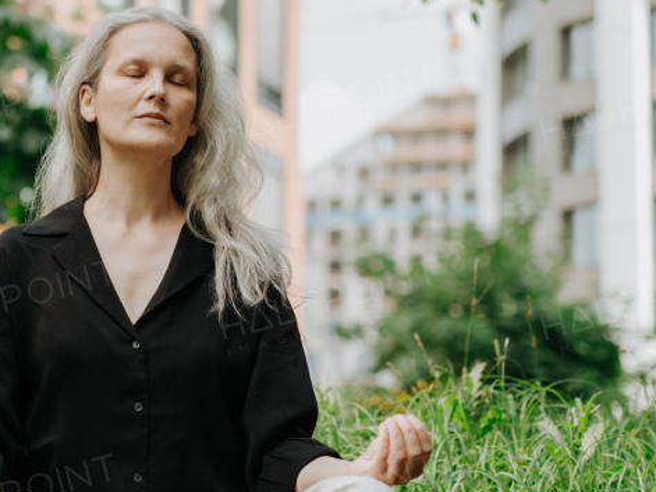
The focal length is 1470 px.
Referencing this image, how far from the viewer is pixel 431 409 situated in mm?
5645

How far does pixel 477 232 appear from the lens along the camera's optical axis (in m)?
26.5

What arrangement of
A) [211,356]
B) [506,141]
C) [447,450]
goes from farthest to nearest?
[506,141]
[447,450]
[211,356]

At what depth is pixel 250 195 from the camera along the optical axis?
4428 millimetres

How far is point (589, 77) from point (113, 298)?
4244 centimetres

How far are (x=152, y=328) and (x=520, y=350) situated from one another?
61.1 ft

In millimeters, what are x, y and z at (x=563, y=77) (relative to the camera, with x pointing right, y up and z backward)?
(7267, 5242, -46286)

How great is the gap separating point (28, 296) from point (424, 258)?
71.2 ft

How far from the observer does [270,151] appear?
1171 inches

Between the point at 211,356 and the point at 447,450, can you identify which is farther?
the point at 447,450

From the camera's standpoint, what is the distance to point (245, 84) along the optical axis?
95.5ft

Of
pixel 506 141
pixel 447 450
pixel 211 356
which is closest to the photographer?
pixel 211 356

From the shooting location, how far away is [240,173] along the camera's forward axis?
4351mm

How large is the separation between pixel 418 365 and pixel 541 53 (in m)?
32.7

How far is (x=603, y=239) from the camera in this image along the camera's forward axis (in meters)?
43.3

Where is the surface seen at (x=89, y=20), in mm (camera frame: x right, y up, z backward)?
(-2596, 2459, -15814)

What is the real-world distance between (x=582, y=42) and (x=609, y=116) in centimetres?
369

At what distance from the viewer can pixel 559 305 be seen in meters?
24.1

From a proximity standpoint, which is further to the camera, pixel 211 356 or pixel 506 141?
pixel 506 141

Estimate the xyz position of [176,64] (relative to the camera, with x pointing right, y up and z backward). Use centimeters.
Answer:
(-44, 52, -418)

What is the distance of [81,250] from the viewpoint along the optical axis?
13.2ft

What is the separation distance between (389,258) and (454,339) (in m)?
1.71
